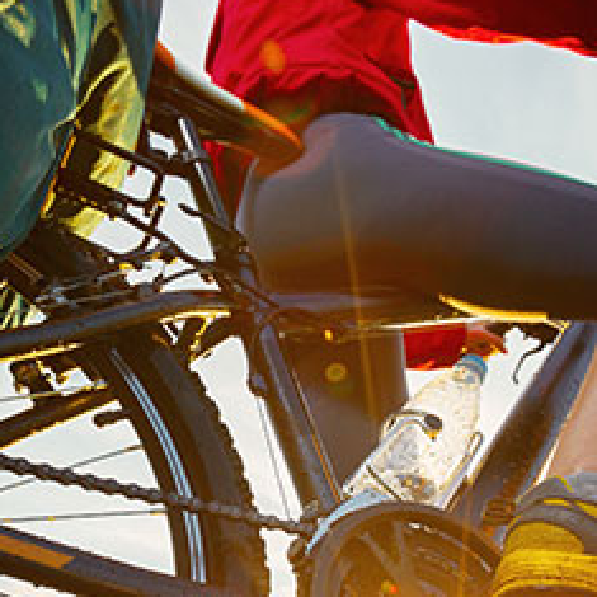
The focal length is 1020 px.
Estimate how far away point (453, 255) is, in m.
0.722
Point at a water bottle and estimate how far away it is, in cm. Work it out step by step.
Location: (428, 440)
Endpoints: (384, 494), (483, 359)
Span in the image = sqrt((483 - 384)^2 + (494 - 359)^2) = 167 px
Actual span ≈ 14.8 cm
Distance = focal length * actual span / span in the image = 1020 * 14.8 / 167 = 90.4 cm
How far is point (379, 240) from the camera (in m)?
0.732
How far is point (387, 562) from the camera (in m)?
0.682
